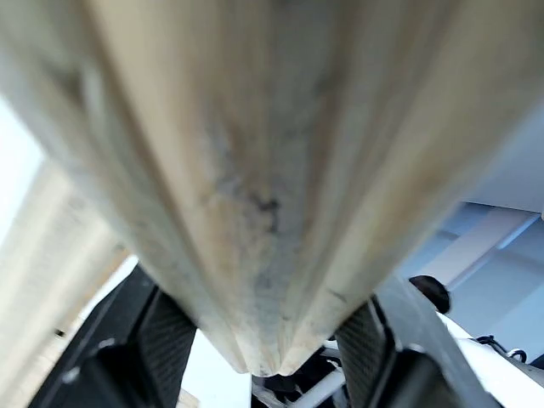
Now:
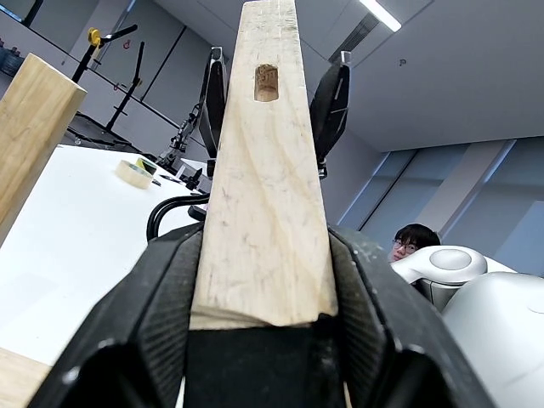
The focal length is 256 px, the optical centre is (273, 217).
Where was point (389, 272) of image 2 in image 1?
on the gripper
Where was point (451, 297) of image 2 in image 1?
hidden
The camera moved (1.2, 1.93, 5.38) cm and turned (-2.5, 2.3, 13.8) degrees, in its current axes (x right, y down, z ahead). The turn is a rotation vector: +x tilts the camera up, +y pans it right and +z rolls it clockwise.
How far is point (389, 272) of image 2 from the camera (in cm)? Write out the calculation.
In image 1: it moves with the camera, so can't triangulate
Estimated depth ≈ 6.3 cm
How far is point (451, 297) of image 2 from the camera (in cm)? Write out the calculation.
In image 1: hidden, so can't triangulate
Estimated depth ≈ 25.8 cm
